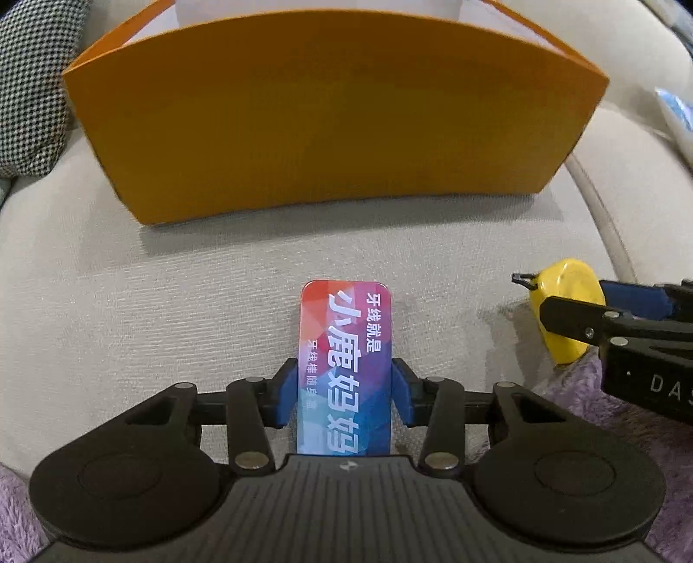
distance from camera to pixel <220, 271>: 7 in
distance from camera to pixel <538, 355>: 7 in
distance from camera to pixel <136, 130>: 5 in
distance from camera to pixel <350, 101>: 5 in
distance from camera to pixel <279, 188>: 7 in
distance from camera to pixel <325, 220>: 7 in
